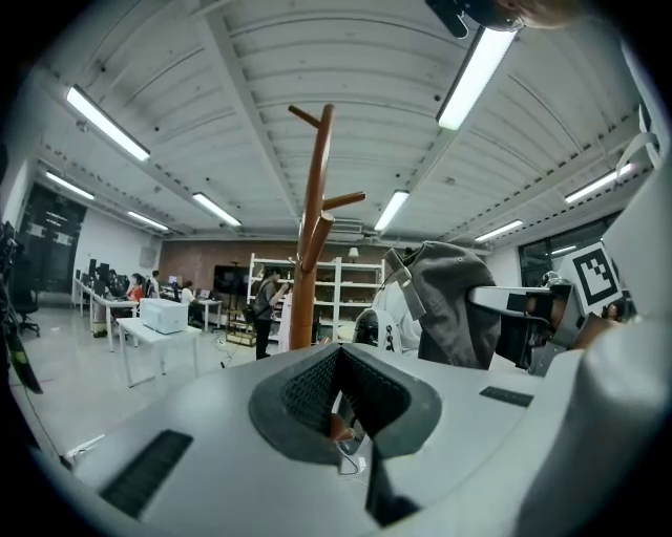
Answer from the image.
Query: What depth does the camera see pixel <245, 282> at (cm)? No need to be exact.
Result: around 349cm
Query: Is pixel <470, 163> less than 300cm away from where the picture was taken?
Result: yes
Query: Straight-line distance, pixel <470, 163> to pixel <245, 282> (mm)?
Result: around 4744mm
